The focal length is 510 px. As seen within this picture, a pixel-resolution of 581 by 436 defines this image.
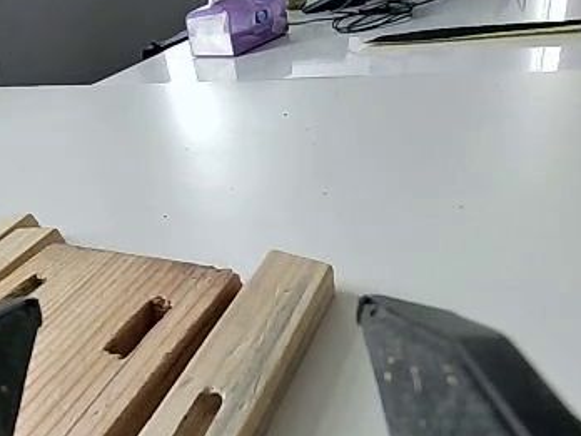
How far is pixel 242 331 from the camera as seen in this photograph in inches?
7.97

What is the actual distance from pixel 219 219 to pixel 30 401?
0.589 feet

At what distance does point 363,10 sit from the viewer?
31.41 inches

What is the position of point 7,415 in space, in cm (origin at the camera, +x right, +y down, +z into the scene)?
(-4.9, 3.4, 7.9)

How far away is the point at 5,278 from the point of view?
273mm

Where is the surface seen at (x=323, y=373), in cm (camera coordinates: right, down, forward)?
(1.4, 6.5, 20.9)

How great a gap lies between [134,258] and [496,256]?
0.182m

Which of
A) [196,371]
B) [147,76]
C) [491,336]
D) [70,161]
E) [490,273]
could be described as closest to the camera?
[491,336]

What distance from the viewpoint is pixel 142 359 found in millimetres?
194

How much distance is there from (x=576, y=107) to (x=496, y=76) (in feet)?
0.311

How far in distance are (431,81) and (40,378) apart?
42.4 centimetres

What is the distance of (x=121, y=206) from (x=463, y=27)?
44.1 centimetres

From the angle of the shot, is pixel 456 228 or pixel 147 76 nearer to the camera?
pixel 456 228

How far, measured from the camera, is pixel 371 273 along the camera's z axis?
0.265m

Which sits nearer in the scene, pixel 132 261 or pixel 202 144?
pixel 132 261

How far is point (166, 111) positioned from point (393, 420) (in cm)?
52.8

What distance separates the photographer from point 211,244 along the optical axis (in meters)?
0.311

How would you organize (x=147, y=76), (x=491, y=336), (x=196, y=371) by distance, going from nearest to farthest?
(x=491, y=336) → (x=196, y=371) → (x=147, y=76)

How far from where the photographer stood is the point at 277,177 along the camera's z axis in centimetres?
37.8

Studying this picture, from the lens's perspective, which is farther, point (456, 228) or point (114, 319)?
point (456, 228)

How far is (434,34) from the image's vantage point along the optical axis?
62.1 cm

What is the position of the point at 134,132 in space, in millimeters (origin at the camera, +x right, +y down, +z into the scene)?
(-163, -89, 525)

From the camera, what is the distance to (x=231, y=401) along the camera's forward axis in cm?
17.4
